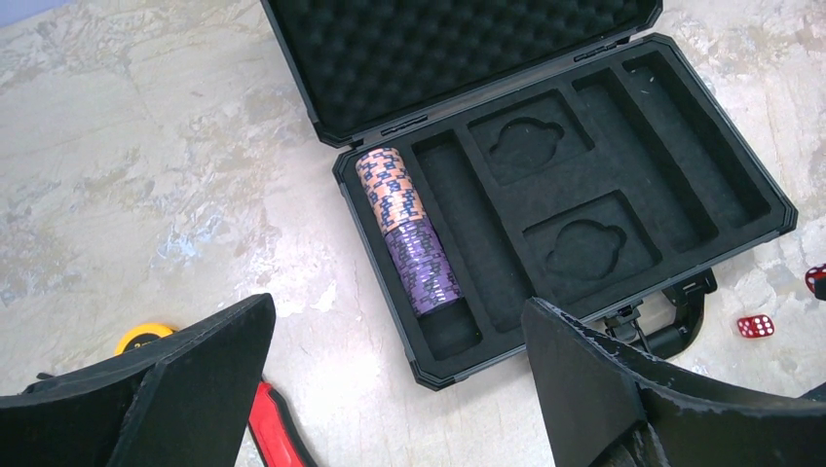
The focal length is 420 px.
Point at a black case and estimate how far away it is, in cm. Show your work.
Position in the image: (597, 187)
Edges: (355, 223), (702, 82)
Size in pixels = √((702 − 355)² + (223 − 82)²) = 375 px
Actual size ≈ 33.3 cm
Distance = focal length × actual size / size in pixels = 420 × 33.3 / 375 = 37.3 cm
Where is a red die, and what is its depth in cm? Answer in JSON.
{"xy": [755, 326], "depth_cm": 34.7}
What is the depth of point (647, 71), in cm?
39.8
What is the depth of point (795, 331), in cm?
36.1
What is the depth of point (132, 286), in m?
0.389
